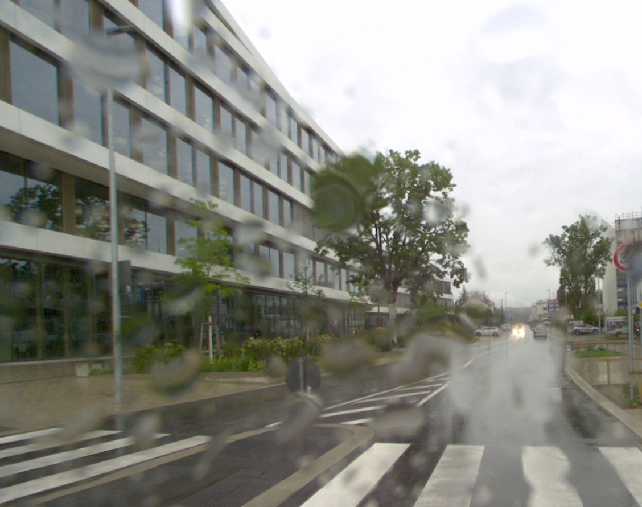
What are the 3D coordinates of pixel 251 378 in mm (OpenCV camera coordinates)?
(-1907, 3669, 16719)

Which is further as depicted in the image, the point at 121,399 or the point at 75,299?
the point at 75,299

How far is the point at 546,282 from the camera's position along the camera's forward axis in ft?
36.7

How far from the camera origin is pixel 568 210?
11118mm

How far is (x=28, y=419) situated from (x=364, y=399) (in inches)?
233

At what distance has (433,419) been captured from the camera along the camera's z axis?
8.57 meters

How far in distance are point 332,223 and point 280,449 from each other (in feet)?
99.8

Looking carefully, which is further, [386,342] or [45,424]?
[386,342]

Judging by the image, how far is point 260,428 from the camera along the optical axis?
8.29m

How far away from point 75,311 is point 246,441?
4994 cm

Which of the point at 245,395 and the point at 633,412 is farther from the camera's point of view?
the point at 245,395

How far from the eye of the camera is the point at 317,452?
21.4ft

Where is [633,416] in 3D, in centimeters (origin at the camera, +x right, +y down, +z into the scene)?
(510, 258, 796)

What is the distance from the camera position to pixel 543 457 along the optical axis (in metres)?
5.88

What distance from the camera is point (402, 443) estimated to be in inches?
271

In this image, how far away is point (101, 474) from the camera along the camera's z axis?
6.12m

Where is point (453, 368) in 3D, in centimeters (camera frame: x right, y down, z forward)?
(484, 405, 1904)

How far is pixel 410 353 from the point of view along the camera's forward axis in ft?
99.5

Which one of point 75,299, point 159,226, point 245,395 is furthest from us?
point 75,299

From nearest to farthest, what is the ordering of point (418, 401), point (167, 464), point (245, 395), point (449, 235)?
point (167, 464)
point (418, 401)
point (245, 395)
point (449, 235)

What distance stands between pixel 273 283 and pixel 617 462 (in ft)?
151

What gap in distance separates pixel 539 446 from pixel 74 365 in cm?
1605

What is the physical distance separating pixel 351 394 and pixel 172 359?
27.1 ft
